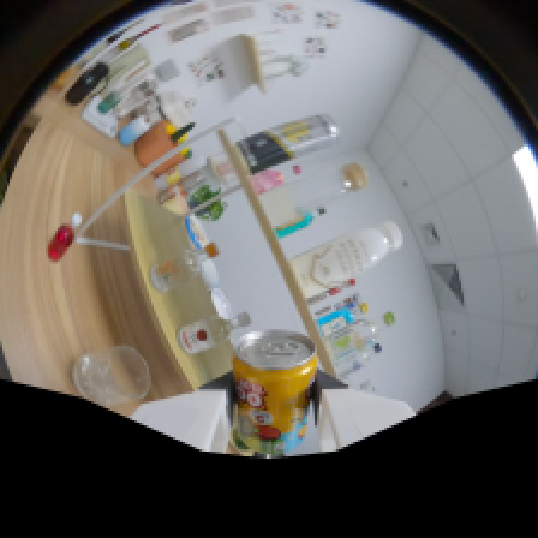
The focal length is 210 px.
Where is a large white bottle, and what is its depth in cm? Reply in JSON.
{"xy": [354, 255], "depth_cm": 22.2}
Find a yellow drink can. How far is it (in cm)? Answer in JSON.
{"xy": [275, 390], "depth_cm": 9.3}
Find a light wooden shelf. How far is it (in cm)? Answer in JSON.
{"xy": [270, 229], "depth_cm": 21.6}
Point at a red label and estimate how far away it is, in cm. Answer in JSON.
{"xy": [205, 337], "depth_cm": 23.8}
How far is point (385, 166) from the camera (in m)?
1.86
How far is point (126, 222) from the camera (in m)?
0.24
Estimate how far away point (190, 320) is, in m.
0.30
